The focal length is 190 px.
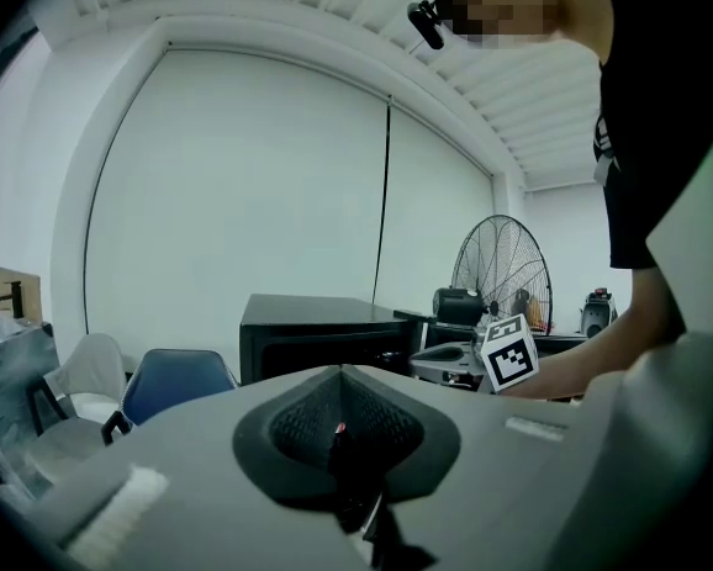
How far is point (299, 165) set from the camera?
86.8 cm

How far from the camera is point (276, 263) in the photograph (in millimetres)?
881

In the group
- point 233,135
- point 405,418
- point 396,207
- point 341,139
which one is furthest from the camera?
point 396,207

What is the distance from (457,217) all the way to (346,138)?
120.3 centimetres

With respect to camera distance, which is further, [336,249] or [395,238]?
[395,238]

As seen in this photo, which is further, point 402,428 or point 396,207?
point 396,207

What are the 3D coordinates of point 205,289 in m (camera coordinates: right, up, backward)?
(-0.708, -0.026, -0.722)

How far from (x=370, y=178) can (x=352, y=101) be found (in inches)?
24.09

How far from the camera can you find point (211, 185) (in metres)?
0.672

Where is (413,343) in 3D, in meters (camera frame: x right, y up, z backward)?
(0.130, -0.132, -0.409)

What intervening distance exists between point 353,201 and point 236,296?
837mm

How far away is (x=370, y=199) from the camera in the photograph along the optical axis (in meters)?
1.108

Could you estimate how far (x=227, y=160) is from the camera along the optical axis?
2.252 feet

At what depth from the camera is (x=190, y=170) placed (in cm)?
60.4

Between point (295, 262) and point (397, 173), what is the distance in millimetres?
966

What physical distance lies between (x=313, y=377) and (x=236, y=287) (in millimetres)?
894

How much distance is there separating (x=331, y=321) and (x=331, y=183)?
3.014ft

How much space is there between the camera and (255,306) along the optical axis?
373mm

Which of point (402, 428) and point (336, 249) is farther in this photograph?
point (336, 249)

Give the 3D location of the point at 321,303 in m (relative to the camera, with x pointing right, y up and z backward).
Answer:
(-0.097, -0.052, -0.509)

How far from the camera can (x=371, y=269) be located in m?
1.164

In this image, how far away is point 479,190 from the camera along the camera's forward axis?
69.73 inches

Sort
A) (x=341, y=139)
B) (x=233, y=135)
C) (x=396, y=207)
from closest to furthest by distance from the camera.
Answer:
(x=233, y=135) < (x=341, y=139) < (x=396, y=207)
